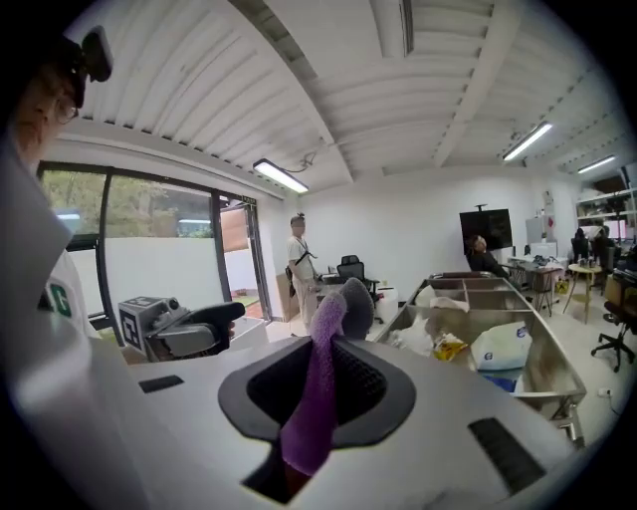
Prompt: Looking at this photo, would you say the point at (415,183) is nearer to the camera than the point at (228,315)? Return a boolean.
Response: False

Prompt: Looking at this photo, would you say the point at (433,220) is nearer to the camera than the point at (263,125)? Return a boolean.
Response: False

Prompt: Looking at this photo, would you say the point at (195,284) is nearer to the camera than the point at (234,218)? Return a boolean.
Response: True

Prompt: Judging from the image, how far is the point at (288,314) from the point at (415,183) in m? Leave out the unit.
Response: 3.78

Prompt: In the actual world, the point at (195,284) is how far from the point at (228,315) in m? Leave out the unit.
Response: 2.29

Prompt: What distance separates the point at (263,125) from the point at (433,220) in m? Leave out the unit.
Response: 3.24

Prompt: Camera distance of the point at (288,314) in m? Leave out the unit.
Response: 3.03

